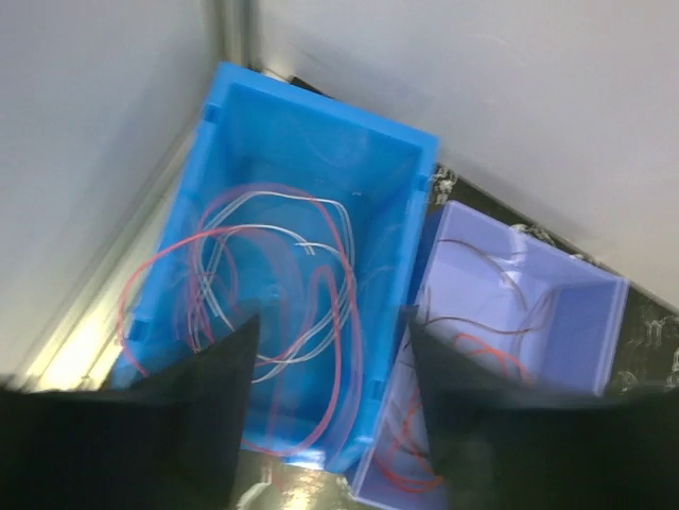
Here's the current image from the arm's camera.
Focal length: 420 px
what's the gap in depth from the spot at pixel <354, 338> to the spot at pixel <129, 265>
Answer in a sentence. The depth of the spot at pixel <129, 265> exceeds that of the spot at pixel <354, 338> by 57 mm.
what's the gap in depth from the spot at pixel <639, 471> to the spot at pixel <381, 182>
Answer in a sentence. The depth of the spot at pixel <381, 182> exceeds that of the spot at pixel <639, 471> by 282 mm.
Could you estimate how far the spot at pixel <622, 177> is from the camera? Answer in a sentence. The spot at pixel <622, 177> sits 305 mm from the camera.
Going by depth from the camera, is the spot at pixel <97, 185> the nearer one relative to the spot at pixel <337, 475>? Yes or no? yes
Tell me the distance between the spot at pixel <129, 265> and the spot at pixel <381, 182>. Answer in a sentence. The distance of the spot at pixel <129, 265> from the spot at pixel <381, 182> is about 232 mm.
